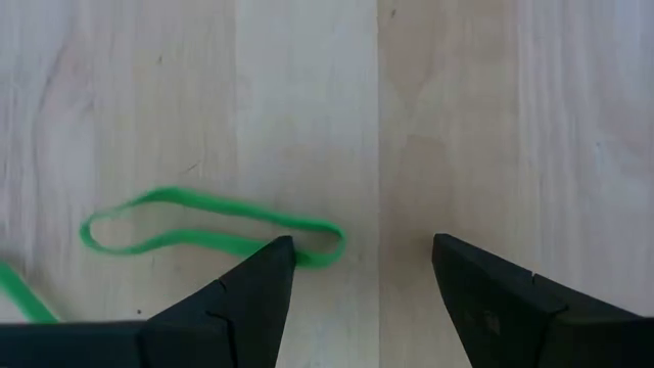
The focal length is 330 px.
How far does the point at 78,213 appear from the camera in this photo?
83 mm

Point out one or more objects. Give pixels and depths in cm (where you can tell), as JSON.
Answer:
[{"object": "green rubber band", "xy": [209, 227]}, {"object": "table", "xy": [491, 122], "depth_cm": 8.8}]

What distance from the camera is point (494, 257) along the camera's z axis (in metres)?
0.08

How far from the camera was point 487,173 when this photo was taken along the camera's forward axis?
3.52 inches

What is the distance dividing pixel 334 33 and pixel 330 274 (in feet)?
0.21

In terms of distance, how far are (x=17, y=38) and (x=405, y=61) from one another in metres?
0.10

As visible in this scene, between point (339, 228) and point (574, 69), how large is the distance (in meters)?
0.08

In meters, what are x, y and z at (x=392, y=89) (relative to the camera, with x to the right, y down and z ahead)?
(0.017, -0.026, 0.087)

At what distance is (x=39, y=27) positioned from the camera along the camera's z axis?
0.270 feet

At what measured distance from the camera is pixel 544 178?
90 millimetres

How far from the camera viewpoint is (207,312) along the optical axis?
0.173 feet

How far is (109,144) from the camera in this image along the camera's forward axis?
85 mm

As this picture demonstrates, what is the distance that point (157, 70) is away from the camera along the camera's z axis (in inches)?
3.32

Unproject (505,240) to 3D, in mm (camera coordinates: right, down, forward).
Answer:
(49, 15, 91)

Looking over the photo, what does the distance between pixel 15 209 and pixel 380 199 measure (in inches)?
3.68
